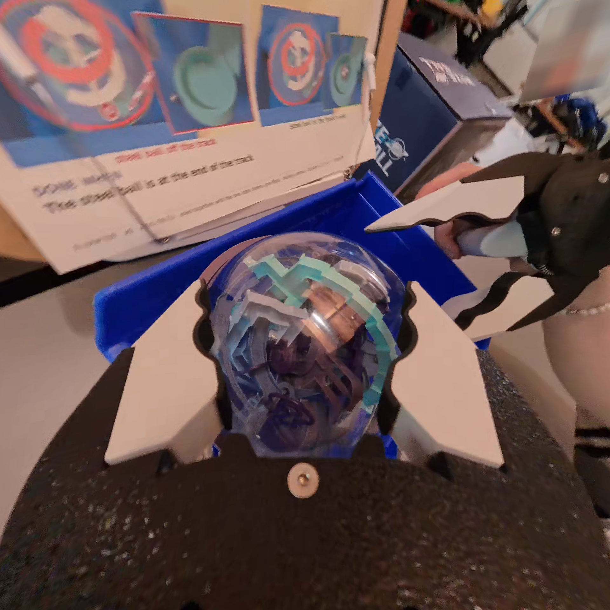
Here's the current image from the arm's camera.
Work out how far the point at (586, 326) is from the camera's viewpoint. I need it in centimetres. 27.1 centimetres.
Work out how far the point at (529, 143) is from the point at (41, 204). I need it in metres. 1.792 metres.
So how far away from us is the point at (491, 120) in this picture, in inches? 13.2 inches.
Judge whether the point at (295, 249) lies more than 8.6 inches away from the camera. No.
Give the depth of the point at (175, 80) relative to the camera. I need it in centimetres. 12.9 centimetres.
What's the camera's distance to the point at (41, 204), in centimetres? 11.0 centimetres.
